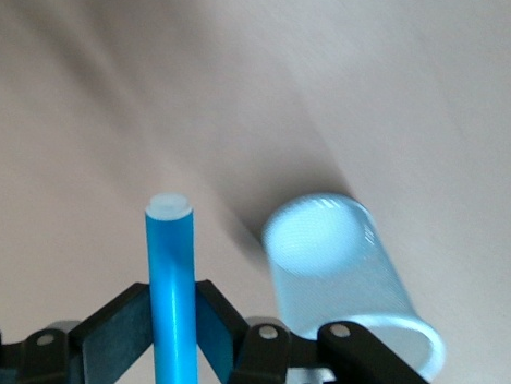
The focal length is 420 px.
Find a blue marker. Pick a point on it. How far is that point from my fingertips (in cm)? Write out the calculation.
Where the fingertips would meet: at (173, 297), depth ≈ 16.4 cm
Blue marker: at (170, 212), depth ≈ 13.2 cm
Forward = object depth - fingertip depth = 13.2 - 16.4 = -3.2 cm
Right of the fingertips ≈ 0.1 cm
Down from the fingertips ≈ -3.8 cm
Straight-line distance = √(forward² + right² + down²) = √((-3.2)² + 0.1² + (-3.8)²) = 5.0 cm
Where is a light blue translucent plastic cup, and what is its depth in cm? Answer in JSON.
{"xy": [332, 270], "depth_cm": 25.5}
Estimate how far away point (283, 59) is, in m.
0.237
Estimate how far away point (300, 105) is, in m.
0.253
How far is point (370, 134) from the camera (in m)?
0.264
